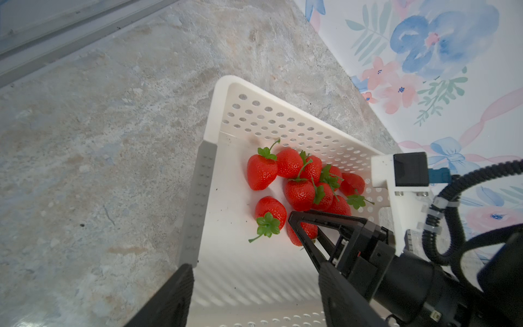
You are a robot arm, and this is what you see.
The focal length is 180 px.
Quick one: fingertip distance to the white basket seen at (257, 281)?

6 in.

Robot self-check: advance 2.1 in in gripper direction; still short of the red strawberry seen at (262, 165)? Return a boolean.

True

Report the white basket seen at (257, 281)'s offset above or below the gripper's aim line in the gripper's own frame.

5 in down.

